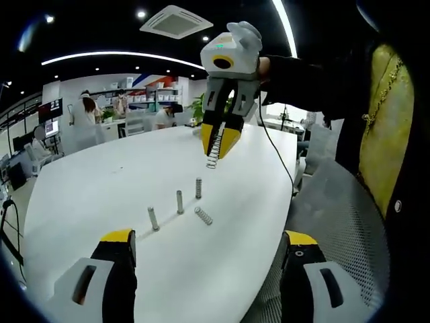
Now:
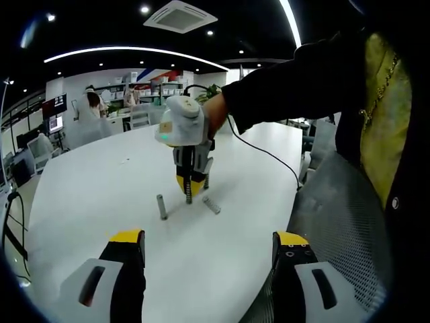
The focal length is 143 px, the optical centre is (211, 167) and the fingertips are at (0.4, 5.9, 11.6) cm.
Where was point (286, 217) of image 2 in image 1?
[281, 224]
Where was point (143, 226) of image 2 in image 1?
[134, 227]
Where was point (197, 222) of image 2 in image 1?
[190, 233]
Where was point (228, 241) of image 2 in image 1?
[220, 251]
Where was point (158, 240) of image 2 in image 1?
[150, 250]
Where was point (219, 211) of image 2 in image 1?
[212, 222]
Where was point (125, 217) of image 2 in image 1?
[117, 227]
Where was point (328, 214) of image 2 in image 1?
[327, 218]
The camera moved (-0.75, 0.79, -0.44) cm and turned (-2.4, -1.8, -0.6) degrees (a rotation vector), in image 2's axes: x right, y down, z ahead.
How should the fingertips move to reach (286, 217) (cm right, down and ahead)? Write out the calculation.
Match in image 1: (281, 224)
Lens distortion: too large to triangulate
Depth by eye ≈ 28.1 cm
Right of the camera ≈ 17.3 cm
Down from the camera ≈ 11.6 cm
Offset = (right, down, depth) - fingertips = (17.3, 11.6, 28.1) - (0.4, 5.9, 11.6) = (16.9, 5.7, 16.5) cm
Is that point where the fingertips would close? no
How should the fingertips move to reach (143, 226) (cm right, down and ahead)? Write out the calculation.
Match in image 1: (134, 227)
Lens distortion: too large to triangulate
Depth by eye ≈ 24.6 cm
Right of the camera ≈ -13.7 cm
Down from the camera ≈ 11.9 cm
Offset = (right, down, depth) - fingertips = (-13.7, 11.9, 24.6) - (0.4, 5.9, 11.6) = (-14.1, 6.0, 13.0) cm
Is that point where the fingertips would close? no
